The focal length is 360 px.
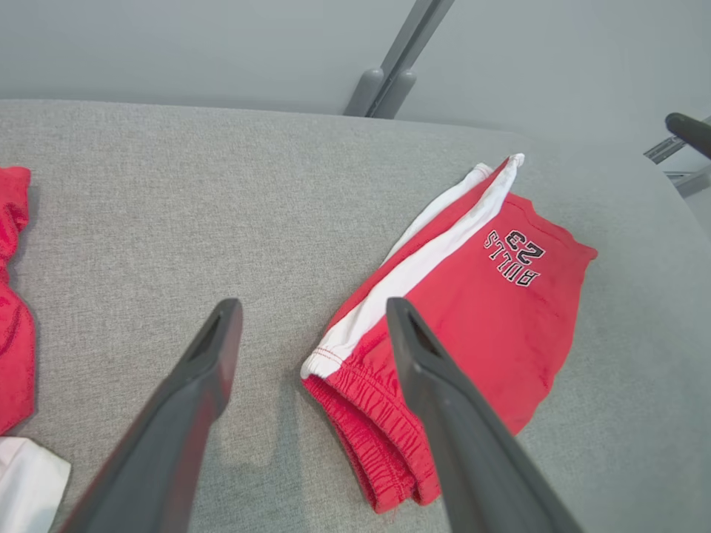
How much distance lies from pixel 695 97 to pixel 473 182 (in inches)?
39.52

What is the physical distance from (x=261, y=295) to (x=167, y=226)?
8.2 centimetres

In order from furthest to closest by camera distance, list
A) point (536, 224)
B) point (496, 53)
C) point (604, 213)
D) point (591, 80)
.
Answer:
point (591, 80) → point (496, 53) → point (604, 213) → point (536, 224)

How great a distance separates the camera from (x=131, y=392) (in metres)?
0.198

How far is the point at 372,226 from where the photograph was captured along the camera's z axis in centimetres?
31.4

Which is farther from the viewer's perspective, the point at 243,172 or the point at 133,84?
the point at 133,84

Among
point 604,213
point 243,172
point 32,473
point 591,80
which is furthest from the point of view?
point 591,80

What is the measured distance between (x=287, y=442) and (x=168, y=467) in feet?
0.582

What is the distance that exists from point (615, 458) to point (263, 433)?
0.998 ft

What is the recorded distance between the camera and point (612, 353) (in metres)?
0.369

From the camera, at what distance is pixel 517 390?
283mm

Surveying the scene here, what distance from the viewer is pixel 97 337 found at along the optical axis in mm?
201

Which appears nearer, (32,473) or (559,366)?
(32,473)

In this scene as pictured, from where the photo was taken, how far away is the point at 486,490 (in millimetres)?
60

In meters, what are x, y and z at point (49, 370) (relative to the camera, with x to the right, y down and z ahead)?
(-0.169, 0.058, 0.186)

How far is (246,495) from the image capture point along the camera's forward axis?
0.202 meters

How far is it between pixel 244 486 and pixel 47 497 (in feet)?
0.318

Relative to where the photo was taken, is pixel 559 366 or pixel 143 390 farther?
pixel 559 366

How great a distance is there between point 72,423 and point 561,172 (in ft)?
1.818

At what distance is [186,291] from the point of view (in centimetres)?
23.2

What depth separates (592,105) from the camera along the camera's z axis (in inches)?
35.46

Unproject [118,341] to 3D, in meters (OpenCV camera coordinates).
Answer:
(-0.140, 0.045, 0.205)

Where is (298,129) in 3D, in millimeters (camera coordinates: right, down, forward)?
(-55, -132, 345)
